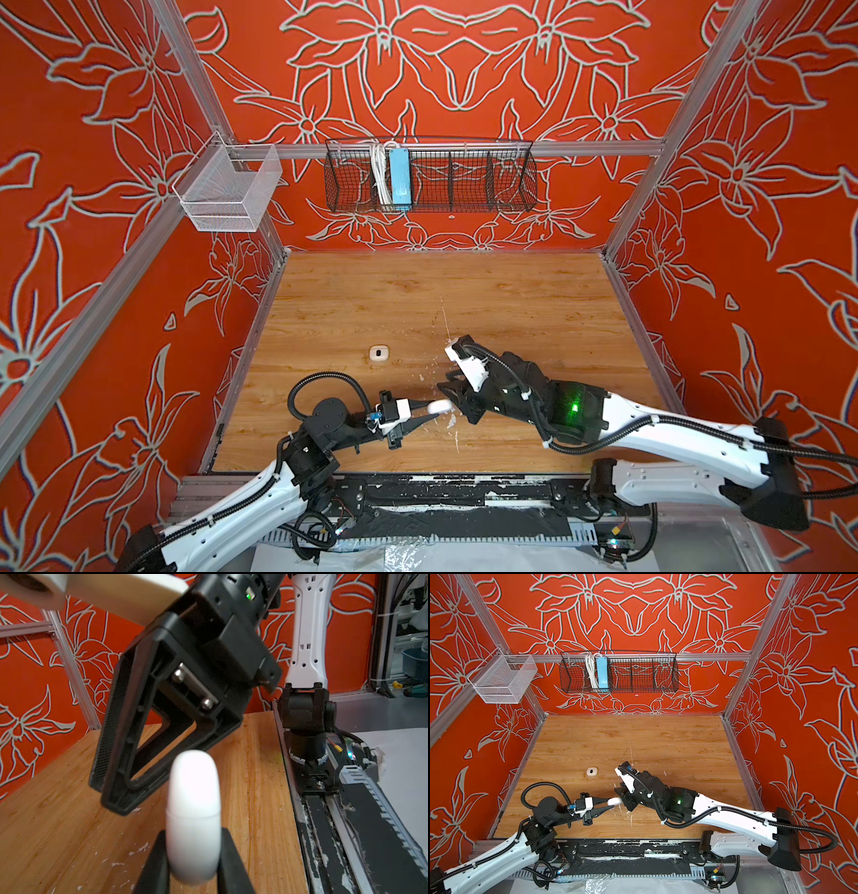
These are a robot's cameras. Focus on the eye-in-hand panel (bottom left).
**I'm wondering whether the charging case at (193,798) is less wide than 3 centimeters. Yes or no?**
Yes

